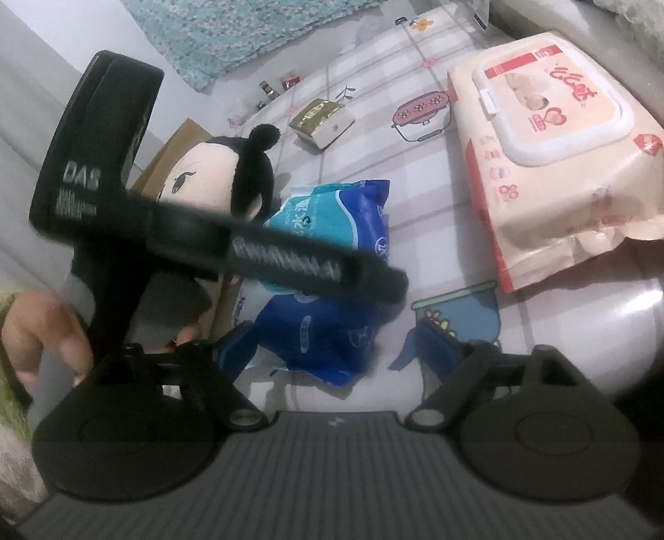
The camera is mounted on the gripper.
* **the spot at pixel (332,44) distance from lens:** 132.5cm.
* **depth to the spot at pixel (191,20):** 110.7cm.
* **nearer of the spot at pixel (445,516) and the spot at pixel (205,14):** The spot at pixel (445,516).
